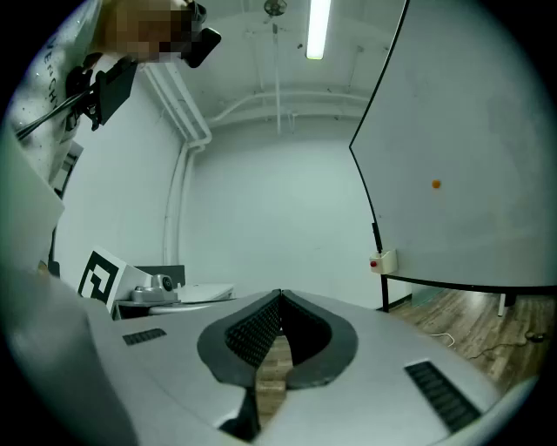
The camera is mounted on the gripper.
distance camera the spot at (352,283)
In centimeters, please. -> 160.8cm
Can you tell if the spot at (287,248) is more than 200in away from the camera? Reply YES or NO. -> NO
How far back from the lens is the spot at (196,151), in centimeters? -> 185.7cm
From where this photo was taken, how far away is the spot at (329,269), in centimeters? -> 164.6cm
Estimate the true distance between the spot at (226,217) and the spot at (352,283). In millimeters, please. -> 2001mm
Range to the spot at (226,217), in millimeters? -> 1775mm
